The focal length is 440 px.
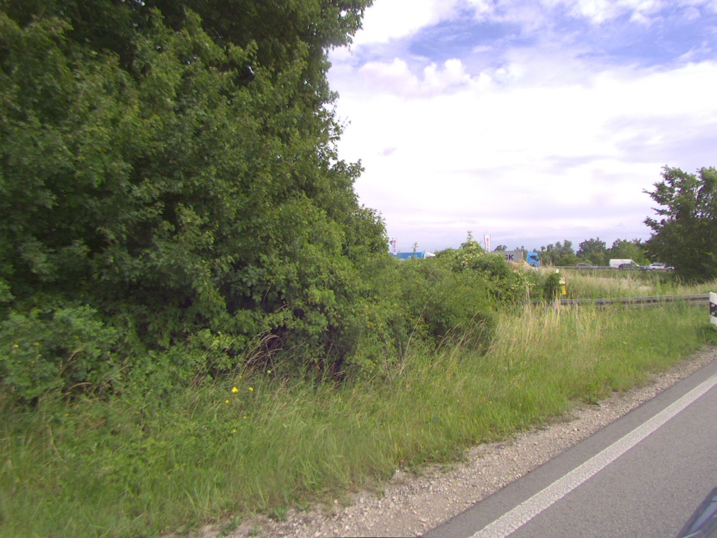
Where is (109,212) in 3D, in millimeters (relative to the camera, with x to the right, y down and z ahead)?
(-2416, -527, 4405)

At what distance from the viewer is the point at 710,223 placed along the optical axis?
26626mm

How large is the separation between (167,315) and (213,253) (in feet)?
2.77

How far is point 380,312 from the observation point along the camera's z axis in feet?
19.2

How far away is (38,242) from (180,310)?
1593mm

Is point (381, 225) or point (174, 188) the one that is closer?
point (174, 188)

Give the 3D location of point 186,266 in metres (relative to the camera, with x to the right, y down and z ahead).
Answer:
(-1.66, -0.02, 4.38)

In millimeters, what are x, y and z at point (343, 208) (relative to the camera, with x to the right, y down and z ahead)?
(-303, -1150, 8787)

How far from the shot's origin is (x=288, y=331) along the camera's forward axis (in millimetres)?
6171

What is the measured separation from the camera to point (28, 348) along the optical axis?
400 centimetres

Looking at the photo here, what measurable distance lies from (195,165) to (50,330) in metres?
1.98

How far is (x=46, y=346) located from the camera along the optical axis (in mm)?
4188

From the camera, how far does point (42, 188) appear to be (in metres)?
4.28

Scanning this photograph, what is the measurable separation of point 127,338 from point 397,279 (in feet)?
16.8

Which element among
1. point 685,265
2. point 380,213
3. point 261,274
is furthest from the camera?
point 685,265

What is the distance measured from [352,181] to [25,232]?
5.16m

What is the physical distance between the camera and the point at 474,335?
8.02 metres

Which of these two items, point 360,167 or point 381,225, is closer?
point 360,167

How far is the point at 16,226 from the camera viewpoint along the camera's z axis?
477cm

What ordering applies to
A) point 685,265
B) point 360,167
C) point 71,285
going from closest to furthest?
point 71,285
point 360,167
point 685,265

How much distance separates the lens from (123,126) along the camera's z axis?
3.91 m

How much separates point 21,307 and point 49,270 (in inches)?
17.7

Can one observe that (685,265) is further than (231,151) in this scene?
Yes
